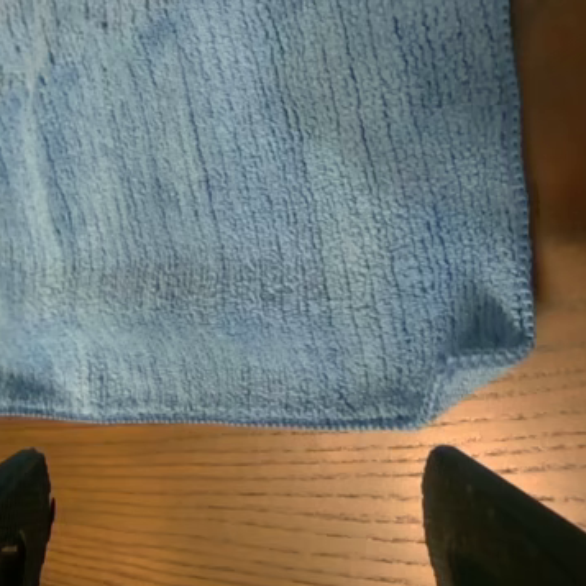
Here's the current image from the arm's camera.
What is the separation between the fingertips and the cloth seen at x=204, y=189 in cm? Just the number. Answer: 12.2
